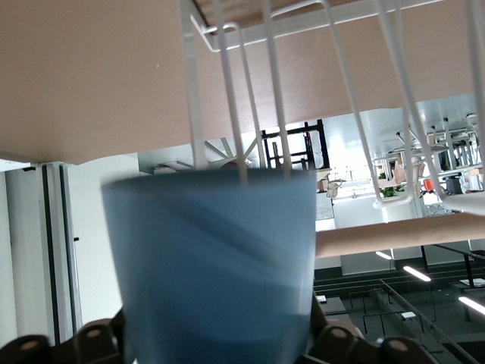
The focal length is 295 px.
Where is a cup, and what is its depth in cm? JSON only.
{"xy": [211, 265], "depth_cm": 9.1}
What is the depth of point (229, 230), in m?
0.090
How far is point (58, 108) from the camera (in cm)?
33.2
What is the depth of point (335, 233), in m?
0.151
